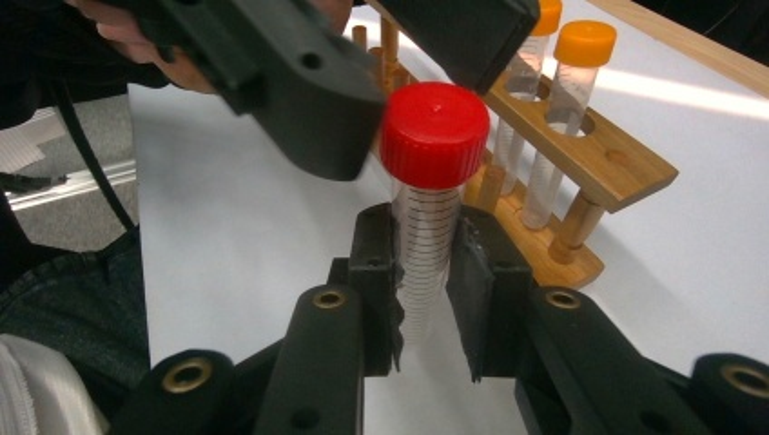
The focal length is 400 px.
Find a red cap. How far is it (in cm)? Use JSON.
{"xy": [436, 115], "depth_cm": 6.1}
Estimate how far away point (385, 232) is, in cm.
8.5
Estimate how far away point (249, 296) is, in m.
0.219
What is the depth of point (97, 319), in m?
0.255
